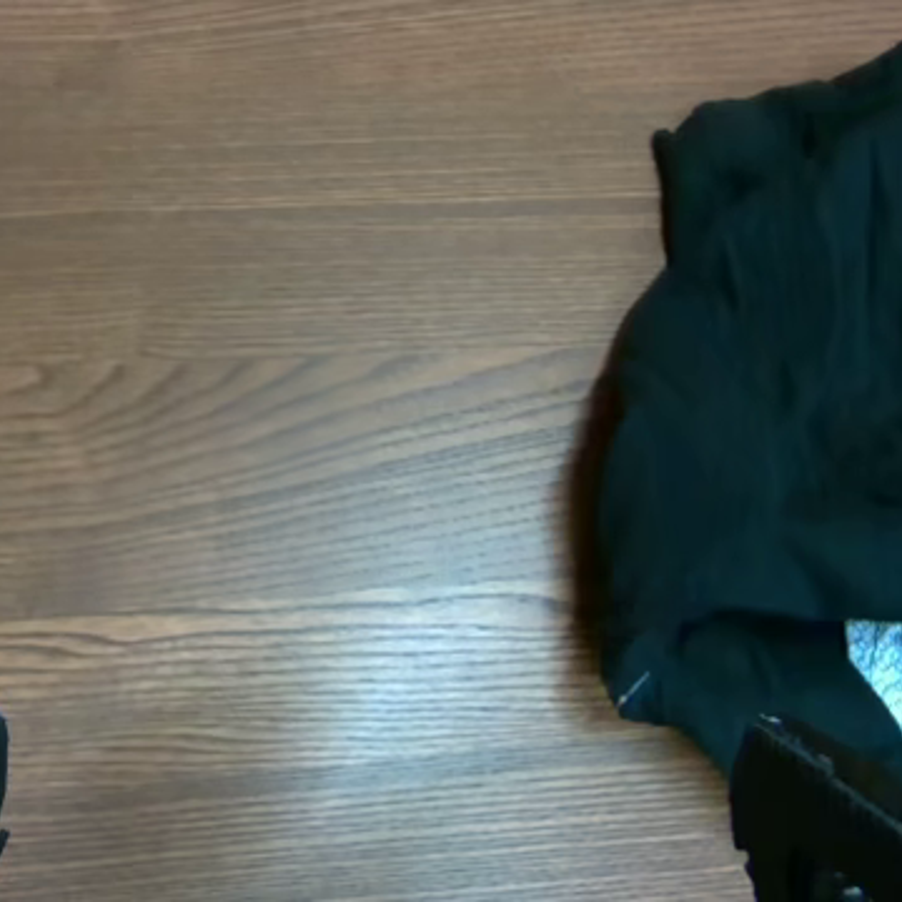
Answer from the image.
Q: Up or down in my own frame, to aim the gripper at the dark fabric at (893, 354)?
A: down
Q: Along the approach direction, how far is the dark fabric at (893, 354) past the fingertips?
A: approximately 12.6 inches
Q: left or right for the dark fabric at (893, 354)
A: right
